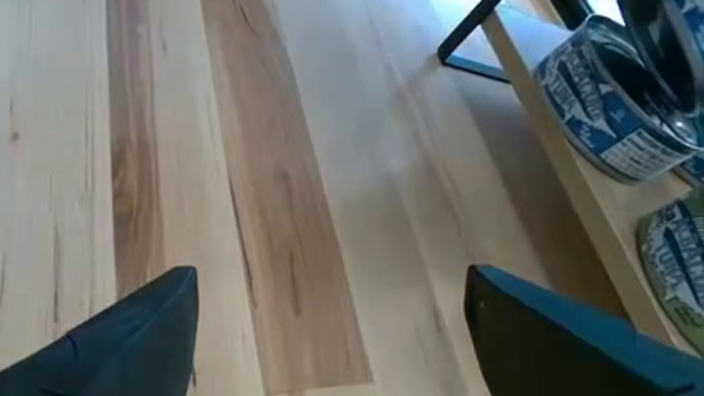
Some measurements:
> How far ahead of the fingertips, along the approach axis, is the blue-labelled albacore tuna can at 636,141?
14.1 cm
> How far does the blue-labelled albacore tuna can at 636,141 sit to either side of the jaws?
right 14.6 cm
